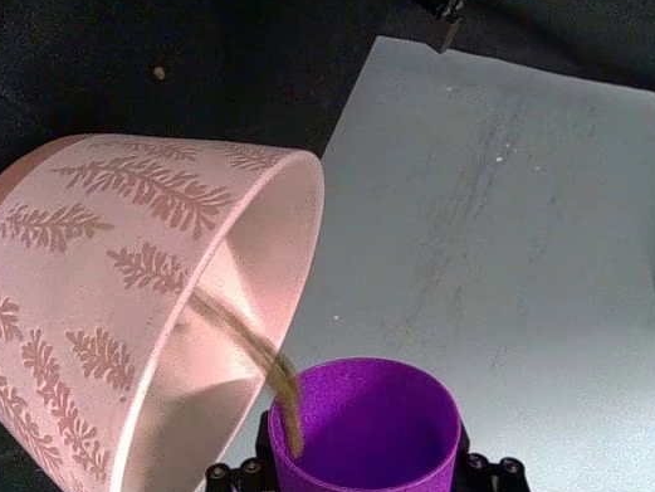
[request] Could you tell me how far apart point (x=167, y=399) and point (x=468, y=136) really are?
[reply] 678 millimeters
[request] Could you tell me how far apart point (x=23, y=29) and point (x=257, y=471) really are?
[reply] 139 millimeters
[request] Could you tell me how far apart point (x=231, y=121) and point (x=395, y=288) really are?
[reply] 501 millimeters
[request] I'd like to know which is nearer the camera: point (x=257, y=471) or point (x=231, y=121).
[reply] Point (x=257, y=471)
